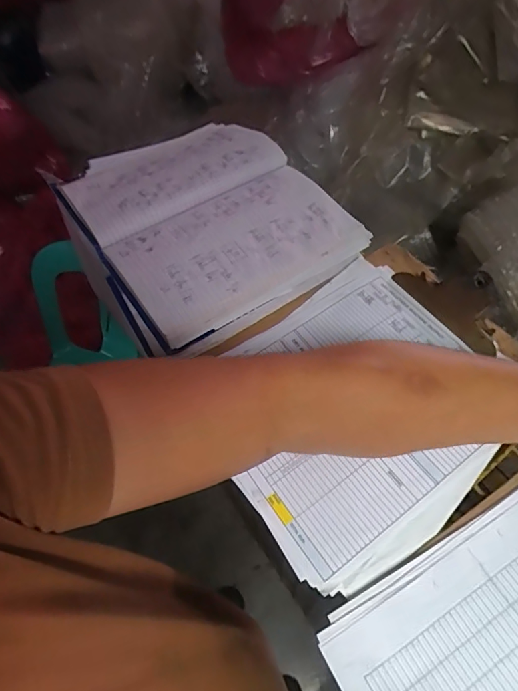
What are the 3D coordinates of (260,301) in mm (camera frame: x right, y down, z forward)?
(1, -50, 493)

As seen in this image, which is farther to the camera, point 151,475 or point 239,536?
point 239,536

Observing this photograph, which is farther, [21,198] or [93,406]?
[21,198]

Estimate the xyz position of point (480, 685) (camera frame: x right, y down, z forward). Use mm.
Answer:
(155, 237, 308)

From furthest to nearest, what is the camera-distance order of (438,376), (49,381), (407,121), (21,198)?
(21,198) > (407,121) > (438,376) > (49,381)

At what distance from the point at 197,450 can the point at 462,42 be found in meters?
1.420

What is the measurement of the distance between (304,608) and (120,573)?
4.031 feet

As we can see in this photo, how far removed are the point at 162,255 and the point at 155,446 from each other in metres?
0.310

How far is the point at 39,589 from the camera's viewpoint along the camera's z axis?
21.6 cm

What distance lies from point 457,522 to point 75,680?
0.989ft

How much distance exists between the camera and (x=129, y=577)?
30.7cm

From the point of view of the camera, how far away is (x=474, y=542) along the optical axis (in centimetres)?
35.9

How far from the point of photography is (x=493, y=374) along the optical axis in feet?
1.030

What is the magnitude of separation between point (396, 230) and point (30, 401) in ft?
5.045

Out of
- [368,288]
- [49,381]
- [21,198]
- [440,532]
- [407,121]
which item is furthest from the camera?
[21,198]

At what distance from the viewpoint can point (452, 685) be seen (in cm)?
30.9

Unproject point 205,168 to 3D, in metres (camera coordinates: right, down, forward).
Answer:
(-0.070, -0.232, 0.581)

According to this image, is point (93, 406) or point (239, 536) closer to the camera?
point (93, 406)

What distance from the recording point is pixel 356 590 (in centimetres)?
34.8

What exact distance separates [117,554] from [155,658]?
0.064 metres

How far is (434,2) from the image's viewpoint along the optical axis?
3.707 ft

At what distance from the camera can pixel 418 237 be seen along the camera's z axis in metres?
1.741

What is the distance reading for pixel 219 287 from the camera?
0.484 metres
